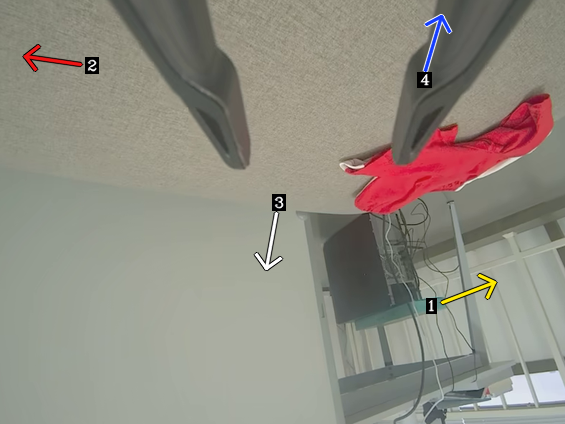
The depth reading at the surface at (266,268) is 33 in.
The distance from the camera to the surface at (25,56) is 9 in.
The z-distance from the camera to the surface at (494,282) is 89 in.
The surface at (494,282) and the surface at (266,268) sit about 81 in from each other.
